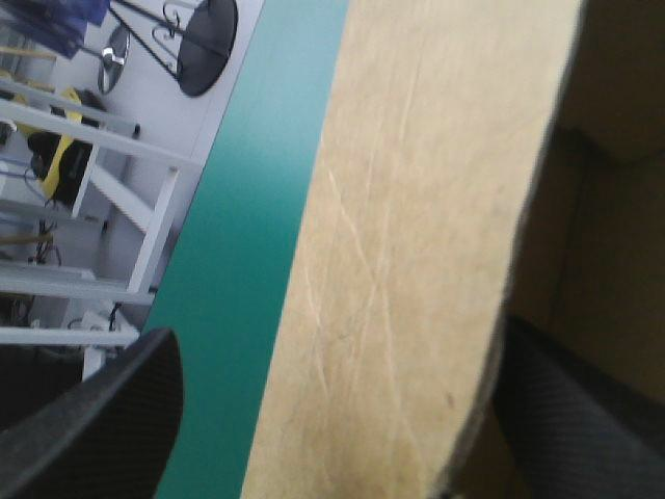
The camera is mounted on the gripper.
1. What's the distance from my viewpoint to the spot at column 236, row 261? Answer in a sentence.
The scene depth at the spot at column 236, row 261 is 49.6 centimetres.
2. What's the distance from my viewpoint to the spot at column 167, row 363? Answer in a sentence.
The scene depth at the spot at column 167, row 363 is 11.1 centimetres.
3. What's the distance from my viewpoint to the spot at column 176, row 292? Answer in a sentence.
The scene depth at the spot at column 176, row 292 is 55.8 centimetres.
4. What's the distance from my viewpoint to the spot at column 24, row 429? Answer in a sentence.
The scene depth at the spot at column 24, row 429 is 7.8 centimetres.
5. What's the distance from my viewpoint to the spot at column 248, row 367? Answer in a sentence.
The scene depth at the spot at column 248, row 367 is 44.4 centimetres.
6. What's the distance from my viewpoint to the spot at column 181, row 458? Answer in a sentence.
The scene depth at the spot at column 181, row 458 is 47.7 centimetres.
